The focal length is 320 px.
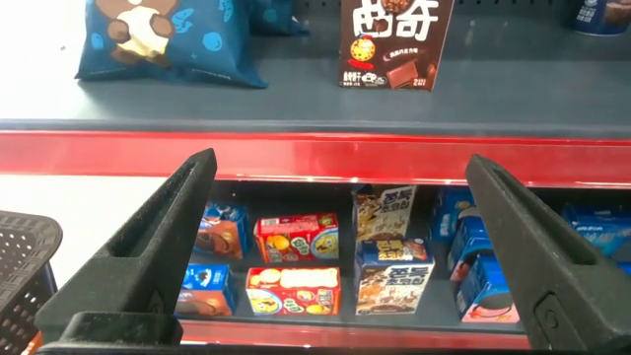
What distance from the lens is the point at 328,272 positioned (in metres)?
0.546

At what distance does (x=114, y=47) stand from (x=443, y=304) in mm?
619

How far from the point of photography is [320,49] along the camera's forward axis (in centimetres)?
38.8

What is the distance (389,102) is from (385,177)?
74mm

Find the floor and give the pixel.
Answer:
(79,197)

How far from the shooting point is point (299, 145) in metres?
0.275

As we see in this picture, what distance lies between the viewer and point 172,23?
0.283m

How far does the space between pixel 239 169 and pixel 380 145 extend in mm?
125

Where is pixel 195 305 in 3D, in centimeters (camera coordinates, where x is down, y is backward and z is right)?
(21.0, -54.7, -20.5)

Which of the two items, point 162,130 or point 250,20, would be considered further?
point 250,20

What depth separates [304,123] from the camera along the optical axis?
0.277 meters

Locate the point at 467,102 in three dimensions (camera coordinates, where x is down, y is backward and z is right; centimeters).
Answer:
(-7.4, -29.8, 14.0)

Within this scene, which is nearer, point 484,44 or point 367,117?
point 367,117

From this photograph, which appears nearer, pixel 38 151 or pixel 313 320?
pixel 38 151

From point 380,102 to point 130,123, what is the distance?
228 mm

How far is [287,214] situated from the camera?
68.5 centimetres

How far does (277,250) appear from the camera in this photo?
631 mm

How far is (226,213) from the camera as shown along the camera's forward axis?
63.0cm
